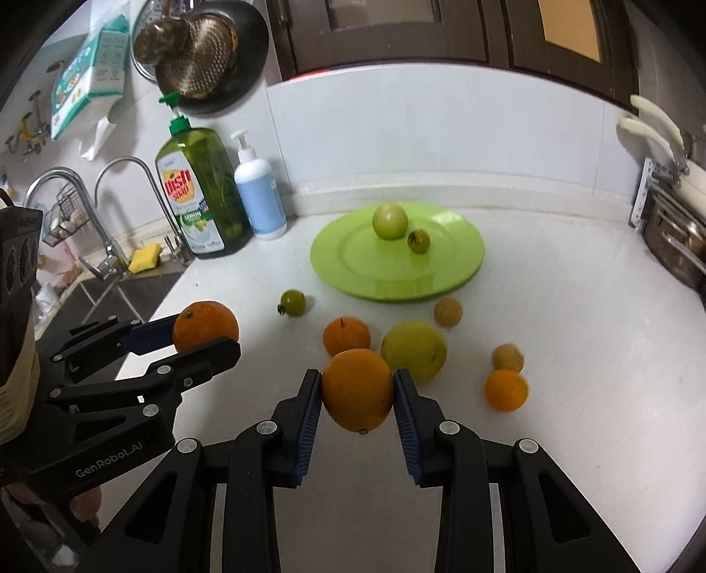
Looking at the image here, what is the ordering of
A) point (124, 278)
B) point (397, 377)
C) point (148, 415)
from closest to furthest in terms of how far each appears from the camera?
point (148, 415) < point (397, 377) < point (124, 278)

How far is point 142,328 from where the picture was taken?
0.127 meters

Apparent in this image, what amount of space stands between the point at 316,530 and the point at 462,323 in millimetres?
223

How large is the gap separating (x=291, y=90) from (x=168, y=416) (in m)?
0.454

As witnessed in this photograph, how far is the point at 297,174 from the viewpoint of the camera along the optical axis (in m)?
0.436

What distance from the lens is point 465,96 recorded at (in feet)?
0.993

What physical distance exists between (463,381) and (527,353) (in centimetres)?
7.1

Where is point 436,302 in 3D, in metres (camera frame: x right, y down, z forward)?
(0.083, 0.000, 0.276)

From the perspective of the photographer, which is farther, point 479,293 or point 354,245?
point 354,245

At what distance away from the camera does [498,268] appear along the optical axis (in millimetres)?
304

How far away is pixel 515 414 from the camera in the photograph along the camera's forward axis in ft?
0.580

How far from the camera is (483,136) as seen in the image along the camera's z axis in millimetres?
344

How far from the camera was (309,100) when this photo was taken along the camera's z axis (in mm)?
337

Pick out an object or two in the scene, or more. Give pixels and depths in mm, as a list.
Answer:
- smoother orange (357, 388): 104 mm
- large orange (204, 324): 134 mm

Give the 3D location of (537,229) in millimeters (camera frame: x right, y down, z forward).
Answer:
(293, -119, 359)

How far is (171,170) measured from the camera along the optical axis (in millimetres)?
302

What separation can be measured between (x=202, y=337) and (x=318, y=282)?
209 mm

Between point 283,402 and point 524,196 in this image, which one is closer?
point 283,402
